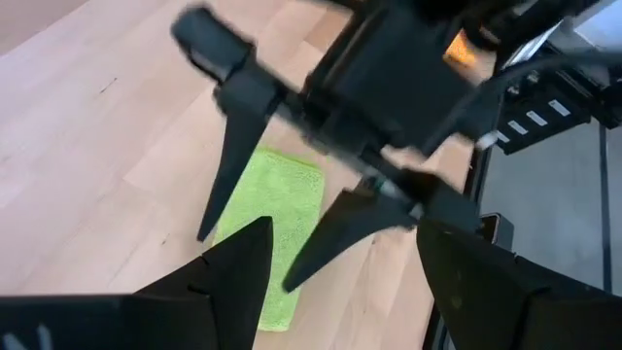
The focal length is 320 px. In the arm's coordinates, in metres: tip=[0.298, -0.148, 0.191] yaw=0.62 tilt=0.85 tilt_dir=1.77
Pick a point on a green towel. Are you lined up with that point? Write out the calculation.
Green towel: at (279, 190)
Where the gripper would land, going straight down: (231, 281)
Offset right in the image ≈ 0.037 m
Offset up in the image ≈ 0.088 m
Image right, in the arm's axes = (cos(yaw), sin(yaw)) = (cos(0.62), sin(0.62)) = (0.814, 0.581)
Image up, in the arm's axes = (-sin(yaw), cos(yaw)) = (-0.581, 0.814)
Move = offset right × image right + offset up × image up = 0.037 × (0.814, 0.581) + 0.088 × (-0.581, 0.814) = (-0.021, 0.093) m
New position = tip + move = (0.298, -0.148) + (-0.021, 0.093) = (0.277, -0.055) m
Length of the move = √((-0.021)² + 0.093²) = 0.095 m
Lined up (within 0.02 m)? 0.095 ≥ 0.02, so no
